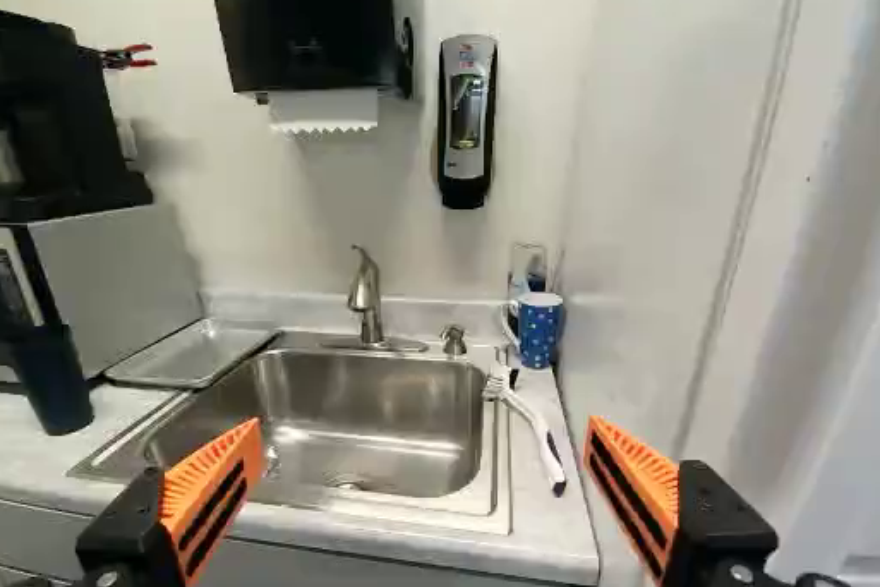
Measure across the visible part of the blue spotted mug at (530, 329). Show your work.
Real span ≈ 14.9 cm
Endpoints: (530, 292), (530, 366)
Span in pixels = 366 − 292 = 74 px
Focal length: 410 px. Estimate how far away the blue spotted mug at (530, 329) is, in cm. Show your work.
Distance from the camera = focal length × real span ÷ span in pixels = 410 × 14.9 ÷ 74 = 82.6 cm
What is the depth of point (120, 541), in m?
0.104
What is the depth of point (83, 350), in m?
0.746
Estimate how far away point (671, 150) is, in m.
0.321
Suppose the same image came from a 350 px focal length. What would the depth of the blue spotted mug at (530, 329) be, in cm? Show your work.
Distance from the camera = focal length × real span ÷ span in pixels = 350 × 14.9 ÷ 74 = 70.5 cm
